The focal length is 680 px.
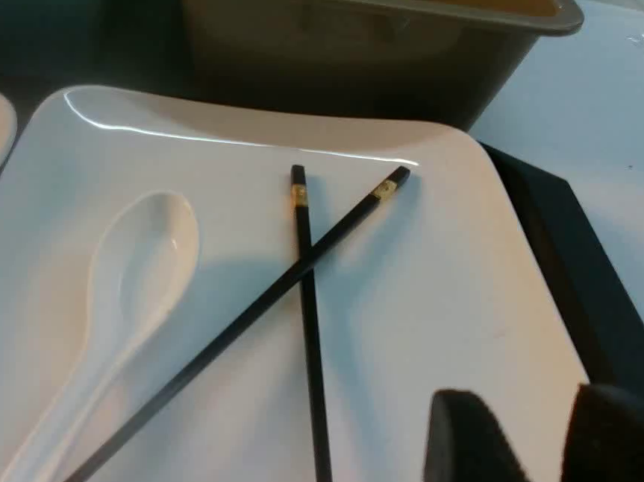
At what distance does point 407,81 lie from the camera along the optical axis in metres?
0.38

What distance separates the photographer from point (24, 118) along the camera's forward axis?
0.35 metres

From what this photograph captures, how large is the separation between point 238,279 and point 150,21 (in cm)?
15.4

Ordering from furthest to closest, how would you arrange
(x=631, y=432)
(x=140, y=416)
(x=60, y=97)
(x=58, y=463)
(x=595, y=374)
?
(x=60, y=97) → (x=595, y=374) → (x=140, y=416) → (x=58, y=463) → (x=631, y=432)

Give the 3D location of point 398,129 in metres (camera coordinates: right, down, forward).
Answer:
(0.042, -0.062, 0.381)

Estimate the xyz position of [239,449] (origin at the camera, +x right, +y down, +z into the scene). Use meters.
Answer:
(-0.028, 0.072, 0.229)

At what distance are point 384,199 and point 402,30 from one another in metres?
0.09

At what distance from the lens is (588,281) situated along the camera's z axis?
1.017 feet

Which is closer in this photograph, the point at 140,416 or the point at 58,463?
the point at 58,463

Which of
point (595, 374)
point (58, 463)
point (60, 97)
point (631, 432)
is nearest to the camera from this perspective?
point (631, 432)

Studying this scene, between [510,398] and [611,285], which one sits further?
[611,285]

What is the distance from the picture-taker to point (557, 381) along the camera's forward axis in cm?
27.5

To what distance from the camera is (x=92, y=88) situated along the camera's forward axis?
34.7 cm

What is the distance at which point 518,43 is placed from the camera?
361 millimetres

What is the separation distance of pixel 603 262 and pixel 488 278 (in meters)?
0.05

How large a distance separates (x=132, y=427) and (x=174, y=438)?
15mm

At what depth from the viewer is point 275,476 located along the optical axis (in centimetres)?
22.5

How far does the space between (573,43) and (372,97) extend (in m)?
0.26

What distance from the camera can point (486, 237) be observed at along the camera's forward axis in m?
0.34

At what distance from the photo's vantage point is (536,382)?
0.27m

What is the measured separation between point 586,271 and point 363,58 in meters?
0.16

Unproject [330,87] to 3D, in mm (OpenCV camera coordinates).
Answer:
(5, -86, 383)

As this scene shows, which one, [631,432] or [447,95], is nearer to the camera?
[631,432]
